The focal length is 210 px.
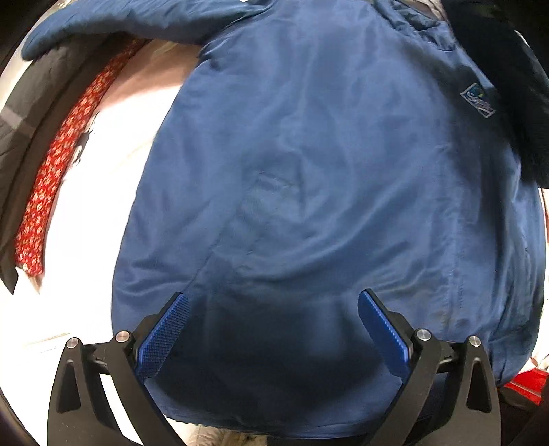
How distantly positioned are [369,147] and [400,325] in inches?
6.34

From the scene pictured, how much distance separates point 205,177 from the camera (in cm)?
19.1

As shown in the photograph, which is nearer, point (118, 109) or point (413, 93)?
point (413, 93)

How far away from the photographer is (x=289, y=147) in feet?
0.607

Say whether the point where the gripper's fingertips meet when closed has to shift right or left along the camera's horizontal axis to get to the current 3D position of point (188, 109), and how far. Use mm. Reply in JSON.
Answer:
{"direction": "left", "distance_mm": 96}

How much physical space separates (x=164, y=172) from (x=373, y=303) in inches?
8.66

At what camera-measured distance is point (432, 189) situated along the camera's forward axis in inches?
6.68

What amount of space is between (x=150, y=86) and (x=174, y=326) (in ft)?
1.084

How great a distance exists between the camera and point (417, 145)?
17.2 cm

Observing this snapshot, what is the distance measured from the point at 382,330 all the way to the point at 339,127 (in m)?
0.177

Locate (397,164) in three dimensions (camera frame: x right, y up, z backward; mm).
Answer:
(121, 61, -171)

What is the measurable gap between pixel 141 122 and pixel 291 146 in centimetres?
21.5

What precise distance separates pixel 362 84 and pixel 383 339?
0.238 metres

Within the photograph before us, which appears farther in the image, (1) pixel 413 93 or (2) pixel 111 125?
(2) pixel 111 125

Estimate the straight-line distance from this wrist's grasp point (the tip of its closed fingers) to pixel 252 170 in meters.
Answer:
0.106

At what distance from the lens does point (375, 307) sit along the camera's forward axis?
0.287 ft

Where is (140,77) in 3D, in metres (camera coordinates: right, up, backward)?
(-0.222, 0.255, -0.237)

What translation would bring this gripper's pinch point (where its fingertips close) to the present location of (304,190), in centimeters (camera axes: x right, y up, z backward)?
(2.9, 6.7, -4.8)

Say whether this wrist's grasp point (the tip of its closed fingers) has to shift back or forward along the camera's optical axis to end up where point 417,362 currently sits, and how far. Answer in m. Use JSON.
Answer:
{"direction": "back", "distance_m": 0.083}

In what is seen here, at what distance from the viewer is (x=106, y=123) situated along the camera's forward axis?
0.241 meters

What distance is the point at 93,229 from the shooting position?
231 millimetres

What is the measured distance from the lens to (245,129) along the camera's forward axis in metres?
0.193

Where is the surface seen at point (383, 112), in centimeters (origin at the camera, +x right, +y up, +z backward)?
(11.8, 12.2, -17.5)

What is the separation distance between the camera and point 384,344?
74mm
